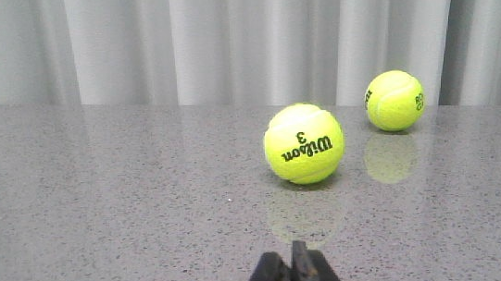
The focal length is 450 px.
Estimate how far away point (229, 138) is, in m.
0.51
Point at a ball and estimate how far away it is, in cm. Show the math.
Pixel: (303, 139)
Edge pixels: (264, 143), (344, 143)
Size in pixels = 344 - 264 = 80 px
Physical size ≈ 6.5 cm
Distance = focal length * physical size / size in pixels = 450 * 6.5 / 80 = 36.6 cm
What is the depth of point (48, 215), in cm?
34.0
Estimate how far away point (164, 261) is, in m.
0.28
